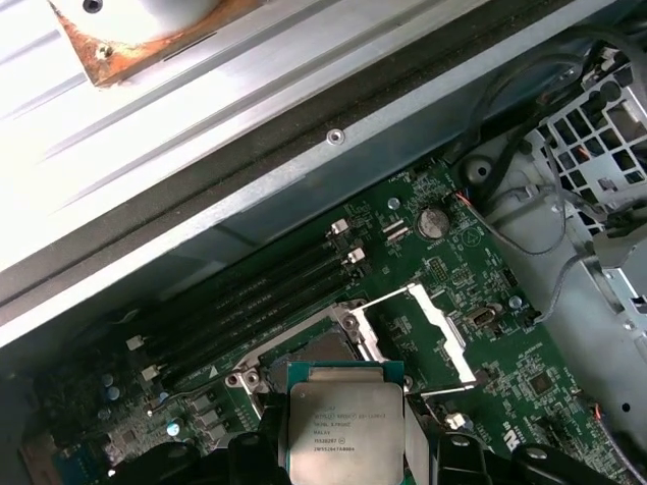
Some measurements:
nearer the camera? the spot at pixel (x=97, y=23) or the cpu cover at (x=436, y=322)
That's the cpu cover at (x=436, y=322).
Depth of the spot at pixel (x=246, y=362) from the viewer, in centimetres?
Its depth is about 25.4 centimetres.
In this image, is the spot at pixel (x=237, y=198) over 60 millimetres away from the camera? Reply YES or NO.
YES.
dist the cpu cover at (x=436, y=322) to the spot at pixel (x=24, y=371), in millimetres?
Roughly 224 millimetres in a straight line.
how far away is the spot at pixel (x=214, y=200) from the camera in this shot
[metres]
Its depth is about 0.114 metres.
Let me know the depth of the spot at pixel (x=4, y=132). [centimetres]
Somewhere near 29.0 centimetres.
